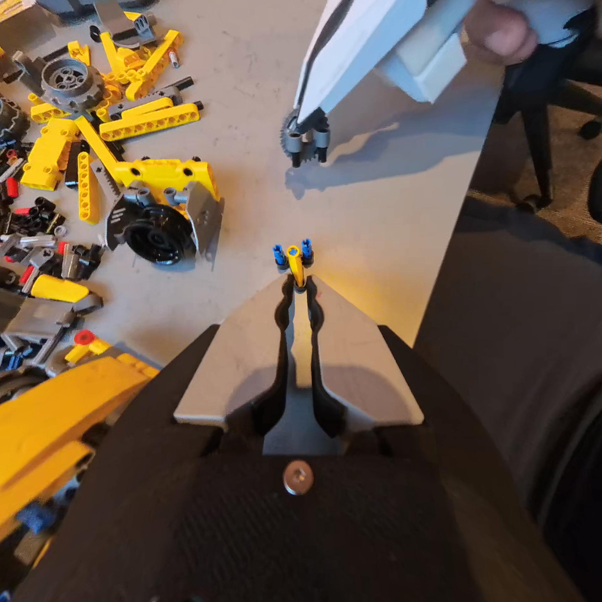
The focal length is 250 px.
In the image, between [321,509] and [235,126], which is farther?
[235,126]

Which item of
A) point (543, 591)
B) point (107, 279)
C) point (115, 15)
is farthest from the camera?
point (115, 15)

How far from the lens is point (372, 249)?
0.513 feet

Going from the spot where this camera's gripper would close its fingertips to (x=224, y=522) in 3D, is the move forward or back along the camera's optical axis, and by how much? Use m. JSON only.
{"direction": "back", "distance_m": 0.108}

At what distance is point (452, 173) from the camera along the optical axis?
0.535 feet

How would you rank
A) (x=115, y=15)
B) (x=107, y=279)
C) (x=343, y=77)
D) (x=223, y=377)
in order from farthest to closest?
(x=115, y=15)
(x=107, y=279)
(x=343, y=77)
(x=223, y=377)

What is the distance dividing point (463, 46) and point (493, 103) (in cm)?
5.5

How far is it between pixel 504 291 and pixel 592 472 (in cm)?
13.8

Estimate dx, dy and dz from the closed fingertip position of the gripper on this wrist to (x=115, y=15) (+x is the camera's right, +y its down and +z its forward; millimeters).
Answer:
(-148, -214, 50)

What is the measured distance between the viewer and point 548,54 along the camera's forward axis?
0.450 feet

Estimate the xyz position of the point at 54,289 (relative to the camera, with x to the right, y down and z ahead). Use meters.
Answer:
(-0.155, -0.007, 0.159)

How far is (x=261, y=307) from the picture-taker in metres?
0.10

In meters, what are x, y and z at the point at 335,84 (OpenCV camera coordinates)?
(0.015, -0.097, 0.113)

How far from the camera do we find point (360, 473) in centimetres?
5.0

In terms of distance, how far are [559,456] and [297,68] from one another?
353 millimetres

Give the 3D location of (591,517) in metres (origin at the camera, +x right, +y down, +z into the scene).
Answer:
(0.183, 0.137, 0.160)

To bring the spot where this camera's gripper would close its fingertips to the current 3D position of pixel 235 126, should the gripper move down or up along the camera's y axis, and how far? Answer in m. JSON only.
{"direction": "up", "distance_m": 0.114}

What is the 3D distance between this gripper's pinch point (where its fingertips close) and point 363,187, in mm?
74

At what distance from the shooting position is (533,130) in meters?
0.74

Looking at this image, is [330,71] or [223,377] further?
[330,71]

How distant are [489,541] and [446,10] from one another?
173 mm

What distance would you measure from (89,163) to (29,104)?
100mm

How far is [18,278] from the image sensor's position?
0.557 ft

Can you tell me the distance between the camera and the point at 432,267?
15.1cm

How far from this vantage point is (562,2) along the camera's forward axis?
0.12 metres

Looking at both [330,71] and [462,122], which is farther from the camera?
[462,122]

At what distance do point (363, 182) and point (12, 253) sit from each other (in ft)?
0.78
